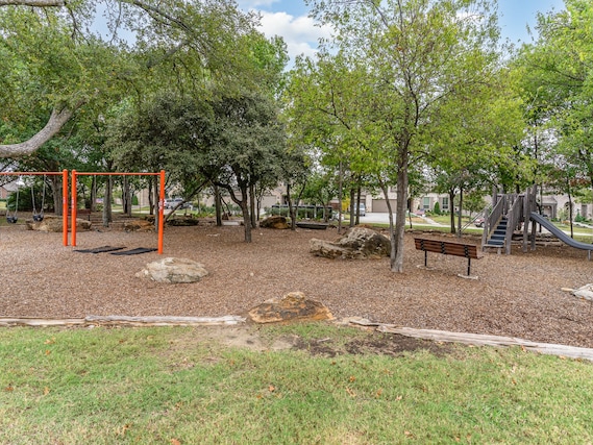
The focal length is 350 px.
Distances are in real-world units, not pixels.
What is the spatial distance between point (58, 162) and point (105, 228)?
4.29 metres

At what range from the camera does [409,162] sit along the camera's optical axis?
28.9ft

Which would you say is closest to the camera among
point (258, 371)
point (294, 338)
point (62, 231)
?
point (258, 371)

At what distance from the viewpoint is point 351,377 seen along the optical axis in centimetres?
327

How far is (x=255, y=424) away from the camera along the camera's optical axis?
2578mm

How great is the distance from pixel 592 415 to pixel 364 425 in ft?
6.17

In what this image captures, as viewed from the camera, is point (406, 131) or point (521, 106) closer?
point (406, 131)

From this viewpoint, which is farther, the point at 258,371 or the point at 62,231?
the point at 62,231

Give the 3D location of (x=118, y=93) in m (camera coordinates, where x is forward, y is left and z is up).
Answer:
(9.06, 4.53, 3.29)

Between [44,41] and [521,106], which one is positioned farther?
[521,106]

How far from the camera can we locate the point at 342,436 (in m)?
2.47

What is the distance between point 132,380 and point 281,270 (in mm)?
5300

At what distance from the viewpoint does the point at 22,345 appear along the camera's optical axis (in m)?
3.87

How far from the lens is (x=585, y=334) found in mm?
4641

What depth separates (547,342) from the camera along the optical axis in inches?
171

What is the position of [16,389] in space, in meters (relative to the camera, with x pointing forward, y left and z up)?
(3.02, 2.36, -1.40)

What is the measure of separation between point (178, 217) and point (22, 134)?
7.94 m

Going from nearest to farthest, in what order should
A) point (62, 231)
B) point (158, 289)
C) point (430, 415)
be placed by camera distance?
point (430, 415) < point (158, 289) < point (62, 231)

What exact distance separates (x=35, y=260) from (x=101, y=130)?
10161 mm

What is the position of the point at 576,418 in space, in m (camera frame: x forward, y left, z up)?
(2.69, -2.21, -1.54)

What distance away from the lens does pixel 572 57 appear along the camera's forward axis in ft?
28.7

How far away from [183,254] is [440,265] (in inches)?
283

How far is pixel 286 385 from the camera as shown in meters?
3.13
